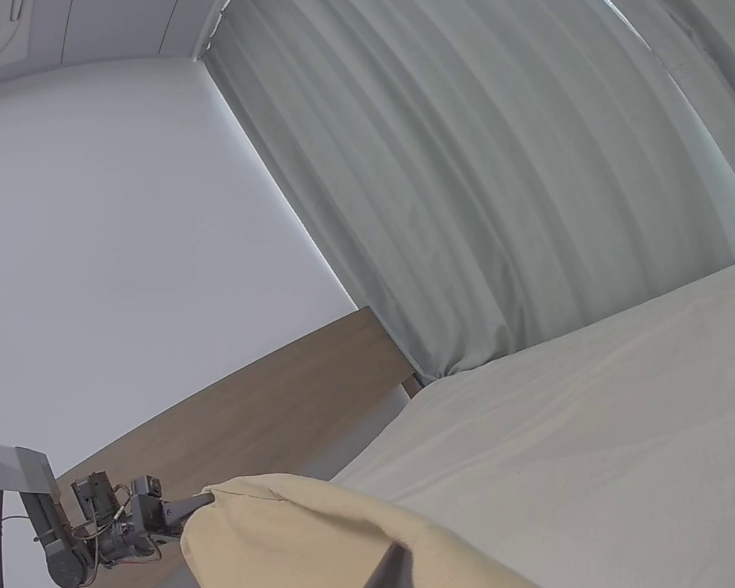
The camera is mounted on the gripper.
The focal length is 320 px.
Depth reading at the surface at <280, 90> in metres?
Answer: Around 1.53 m.
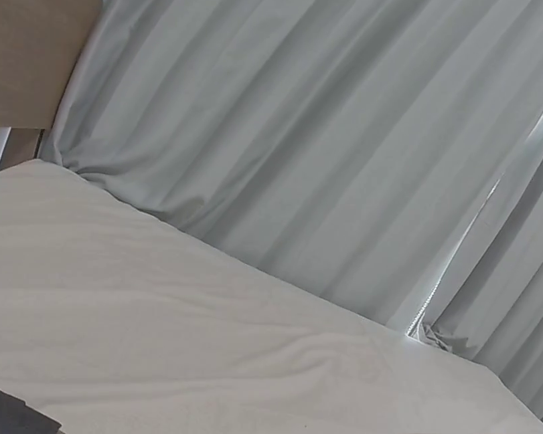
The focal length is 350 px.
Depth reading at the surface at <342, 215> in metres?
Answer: Around 1.17 m.
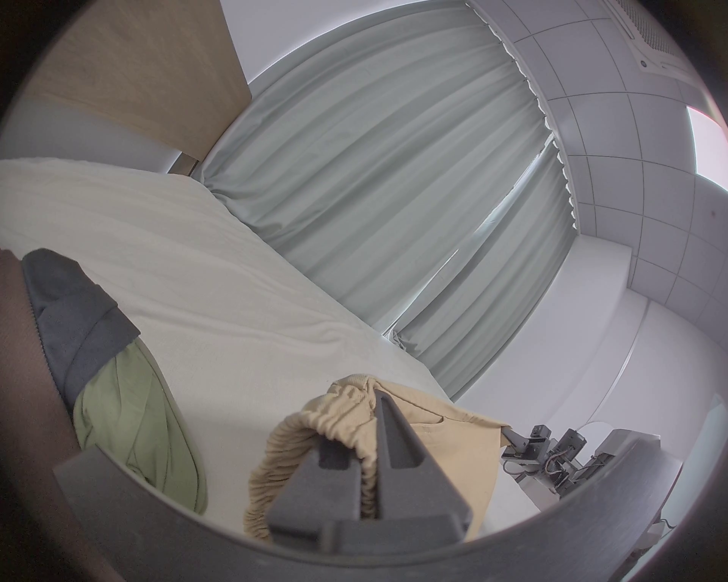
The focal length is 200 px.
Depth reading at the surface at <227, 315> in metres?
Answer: Around 0.30 m.
